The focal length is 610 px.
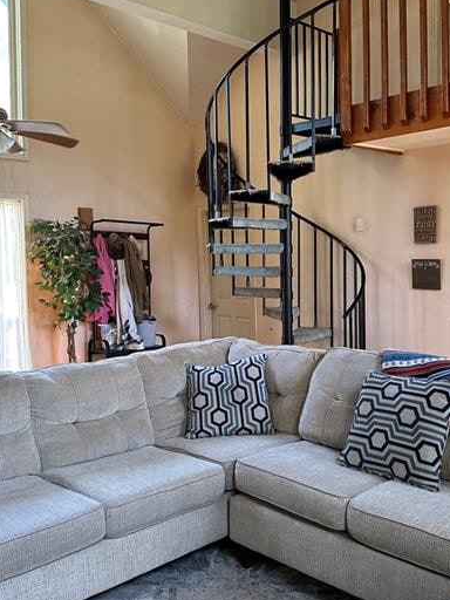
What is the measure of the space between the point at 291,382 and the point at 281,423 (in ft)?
0.71

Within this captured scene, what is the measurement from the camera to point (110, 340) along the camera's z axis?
19.2ft

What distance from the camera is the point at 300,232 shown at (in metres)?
5.75

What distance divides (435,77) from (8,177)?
12.2 feet

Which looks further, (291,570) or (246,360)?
(246,360)

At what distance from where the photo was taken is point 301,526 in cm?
247

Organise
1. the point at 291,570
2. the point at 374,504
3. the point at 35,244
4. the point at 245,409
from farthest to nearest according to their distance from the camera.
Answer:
the point at 35,244, the point at 245,409, the point at 291,570, the point at 374,504

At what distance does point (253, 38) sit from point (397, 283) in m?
2.42

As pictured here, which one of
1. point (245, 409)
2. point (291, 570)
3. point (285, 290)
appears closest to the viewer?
point (291, 570)

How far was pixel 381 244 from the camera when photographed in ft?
17.0

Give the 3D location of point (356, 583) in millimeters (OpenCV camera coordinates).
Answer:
(491, 1049, 2266)

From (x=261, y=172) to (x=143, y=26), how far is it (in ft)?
5.86

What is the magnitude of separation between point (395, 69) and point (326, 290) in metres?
1.98

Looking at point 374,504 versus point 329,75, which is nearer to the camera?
point 374,504

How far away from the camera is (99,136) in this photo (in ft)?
20.1

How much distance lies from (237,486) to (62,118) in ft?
14.2

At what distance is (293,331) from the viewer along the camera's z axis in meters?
5.23

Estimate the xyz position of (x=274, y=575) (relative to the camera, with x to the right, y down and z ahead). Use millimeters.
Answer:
(215, 1179, 2631)

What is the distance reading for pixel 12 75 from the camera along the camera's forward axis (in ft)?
18.3

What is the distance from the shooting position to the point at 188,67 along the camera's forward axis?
5.88 metres

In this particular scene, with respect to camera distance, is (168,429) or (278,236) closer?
(168,429)

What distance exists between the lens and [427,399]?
2.41 meters

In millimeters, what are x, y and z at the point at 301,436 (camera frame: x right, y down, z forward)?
(384, 679, 3042)
